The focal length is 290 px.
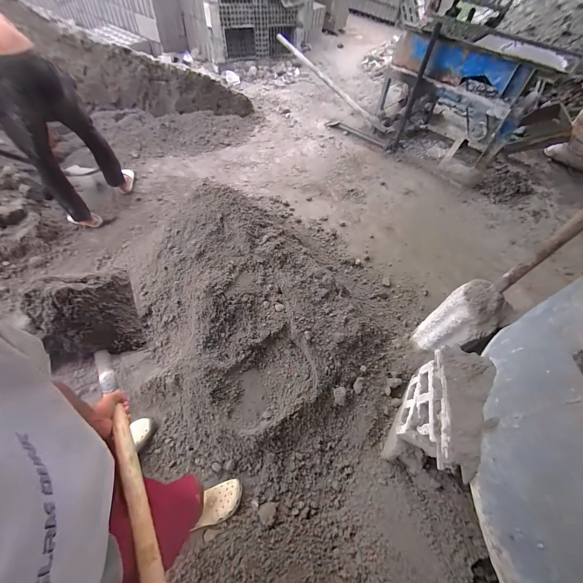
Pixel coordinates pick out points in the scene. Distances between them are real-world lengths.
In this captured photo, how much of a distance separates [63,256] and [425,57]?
267.8 cm

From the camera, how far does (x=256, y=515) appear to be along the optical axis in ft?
3.470

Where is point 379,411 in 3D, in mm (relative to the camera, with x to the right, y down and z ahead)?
(395, 540, 1281)

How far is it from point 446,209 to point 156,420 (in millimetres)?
2246

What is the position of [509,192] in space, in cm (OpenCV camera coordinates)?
(171.0, -77.5, 224.2)

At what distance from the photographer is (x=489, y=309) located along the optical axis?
1.005 meters

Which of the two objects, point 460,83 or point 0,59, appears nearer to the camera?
point 0,59

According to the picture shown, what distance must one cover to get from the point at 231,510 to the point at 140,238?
61.09 inches

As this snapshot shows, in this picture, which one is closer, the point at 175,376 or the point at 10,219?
the point at 175,376

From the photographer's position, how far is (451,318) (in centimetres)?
112.3

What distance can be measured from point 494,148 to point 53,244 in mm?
3006

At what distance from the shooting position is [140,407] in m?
1.230

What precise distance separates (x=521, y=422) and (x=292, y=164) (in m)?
2.340

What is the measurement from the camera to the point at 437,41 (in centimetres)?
186.2

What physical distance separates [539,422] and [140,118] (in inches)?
111.68

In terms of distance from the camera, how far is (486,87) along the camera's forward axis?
1899mm

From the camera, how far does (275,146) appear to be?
2551 millimetres

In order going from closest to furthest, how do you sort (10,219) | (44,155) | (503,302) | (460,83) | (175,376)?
(503,302) < (175,376) < (44,155) < (10,219) < (460,83)

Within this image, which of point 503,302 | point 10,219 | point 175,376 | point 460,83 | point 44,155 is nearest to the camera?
point 503,302

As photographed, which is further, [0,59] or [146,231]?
[146,231]

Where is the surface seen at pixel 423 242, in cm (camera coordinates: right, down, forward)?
(89.1, -33.1, 192.7)

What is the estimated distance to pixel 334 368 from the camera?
1274 mm

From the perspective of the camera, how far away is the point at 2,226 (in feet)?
5.083
